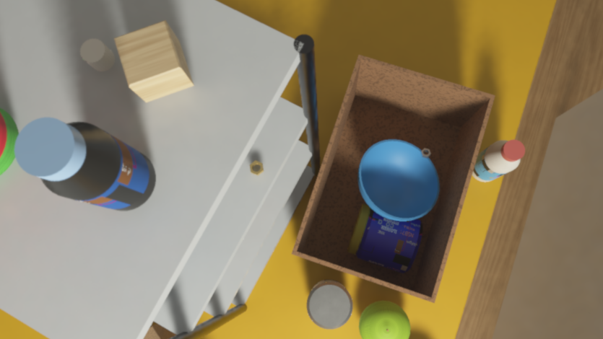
**Which is the more distant of the can at (329, 304) and the cube at (154, 61)?**
can

**Which is the more distant of the jar at (385, 240) and the surface at (489, 250)?**
surface at (489, 250)

**Which is the more distant of the surface at (533, 200) and the bottle at (498, 159)?**
surface at (533, 200)

**Which is the more distant of the surface at (497, 324) and the surface at (456, 138)?**
surface at (497, 324)

